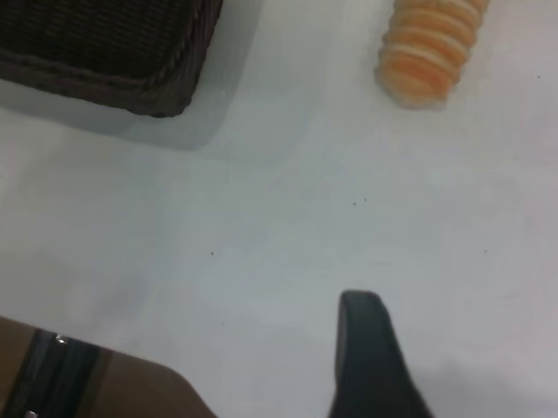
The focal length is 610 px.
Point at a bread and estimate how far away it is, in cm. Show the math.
Pixel: (438, 18)
Endpoints: (394, 4), (478, 32)
Span in the image = sqrt((478 - 394)**2 + (32 - 4)**2) = 89 px
Physical span ~ 6.4 cm
Distance from the camera = focal length * physical span / span in the image = 610 * 6.4 / 89 = 43.9 cm
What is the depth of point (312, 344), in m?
0.431
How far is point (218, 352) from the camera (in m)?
0.441
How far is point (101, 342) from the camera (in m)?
0.458
